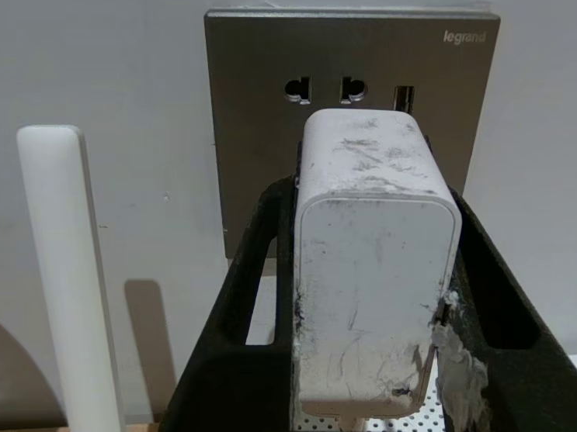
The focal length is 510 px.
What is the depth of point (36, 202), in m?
0.120
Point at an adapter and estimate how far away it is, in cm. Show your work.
Position in the image: (373, 271)
Edge pixels: (294, 268), (452, 272)
Span in pixels = √((452 − 294)² + (272 − 268)²) = 158 px
Physical span ≈ 2.9 cm
Distance from the camera = focal length × physical span ÷ span in pixels = 510 × 2.9 ÷ 158 = 9.4 cm
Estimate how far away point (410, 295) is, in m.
0.094
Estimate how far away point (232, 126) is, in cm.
16.4
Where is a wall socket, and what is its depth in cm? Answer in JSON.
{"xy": [259, 108], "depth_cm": 16.2}
